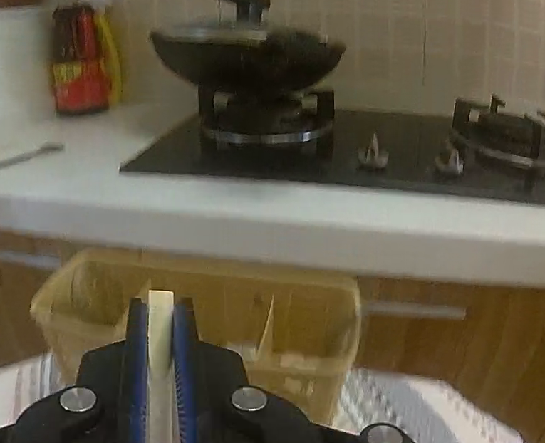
- Which has the larger distance to the camera, the spot at (359, 169) or the spot at (82, 99)?
- the spot at (82, 99)
- Please report the distance between the lens and the spot at (380, 211).
- 0.439m
- distance camera the spot at (30, 424)
- 0.064m
- What is the depth value of the spot at (451, 262)?
- 0.407m
- Please give distance of the spot at (30, 424) from the spot at (23, 129).
- 0.854m
- From where this photo was taken, how far away is the spot at (23, 129)?
- 0.758m
